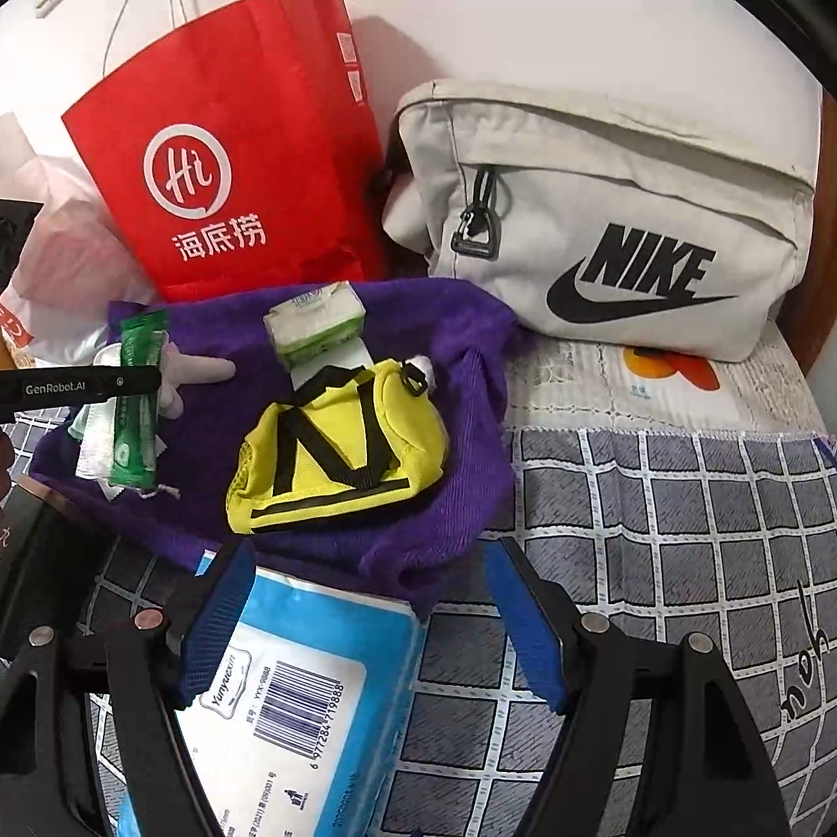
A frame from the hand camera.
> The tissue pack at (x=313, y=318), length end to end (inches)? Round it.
~2 in
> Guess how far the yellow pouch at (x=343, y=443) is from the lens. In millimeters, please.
~191 mm
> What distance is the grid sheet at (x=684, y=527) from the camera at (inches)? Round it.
~6 in
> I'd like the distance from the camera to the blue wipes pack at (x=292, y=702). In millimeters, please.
~107 mm
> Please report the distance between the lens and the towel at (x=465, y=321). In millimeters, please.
~237 mm
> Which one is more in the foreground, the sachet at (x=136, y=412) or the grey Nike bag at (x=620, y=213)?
The grey Nike bag
